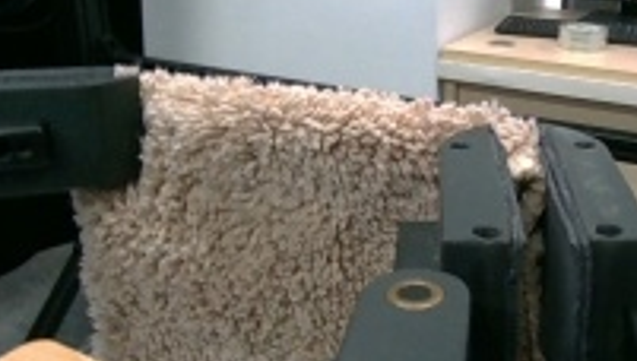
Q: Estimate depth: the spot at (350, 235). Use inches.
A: Approx. 5.3 inches.
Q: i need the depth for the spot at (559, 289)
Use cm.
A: Approx. 8.0 centimetres.
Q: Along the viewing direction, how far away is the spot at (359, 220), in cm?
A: Approx. 13.3 centimetres.
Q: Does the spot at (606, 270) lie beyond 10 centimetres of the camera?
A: No.
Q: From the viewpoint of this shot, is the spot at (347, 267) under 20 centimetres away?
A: Yes.
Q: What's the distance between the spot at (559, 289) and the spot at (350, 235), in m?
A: Approx. 0.060 metres.
